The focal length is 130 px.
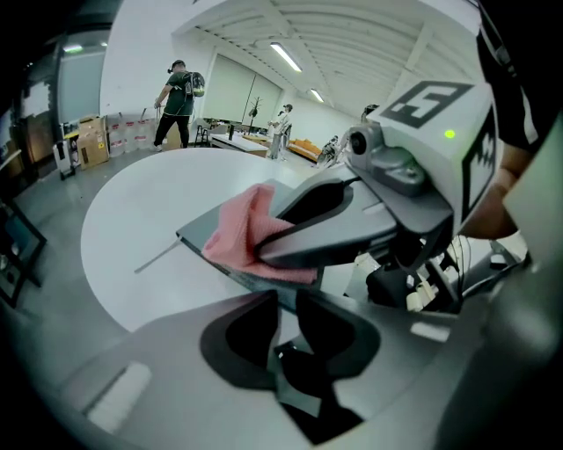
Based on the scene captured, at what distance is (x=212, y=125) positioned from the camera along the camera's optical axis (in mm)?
3009

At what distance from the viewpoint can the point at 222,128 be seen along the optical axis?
2.274 meters

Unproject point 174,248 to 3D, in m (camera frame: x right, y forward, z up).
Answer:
(-0.107, 0.105, -0.023)

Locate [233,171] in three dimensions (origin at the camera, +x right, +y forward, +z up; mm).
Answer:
(-118, 277, 120)

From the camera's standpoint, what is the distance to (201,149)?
1.067 feet

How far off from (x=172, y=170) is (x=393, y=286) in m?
0.932

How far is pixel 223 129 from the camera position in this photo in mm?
2325

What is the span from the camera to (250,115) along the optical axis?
3801mm

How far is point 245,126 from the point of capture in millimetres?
4383

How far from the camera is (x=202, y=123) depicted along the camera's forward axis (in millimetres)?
2694

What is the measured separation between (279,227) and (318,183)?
2.34 inches

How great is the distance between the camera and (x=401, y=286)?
1.765 ft

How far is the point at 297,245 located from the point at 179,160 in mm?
333

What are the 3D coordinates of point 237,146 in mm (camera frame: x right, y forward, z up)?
(-529, 1273, 855)

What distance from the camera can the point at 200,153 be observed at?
30.4 centimetres

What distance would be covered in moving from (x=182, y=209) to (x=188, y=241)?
0.208ft

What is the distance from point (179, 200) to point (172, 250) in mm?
87

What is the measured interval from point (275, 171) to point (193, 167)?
0.218m
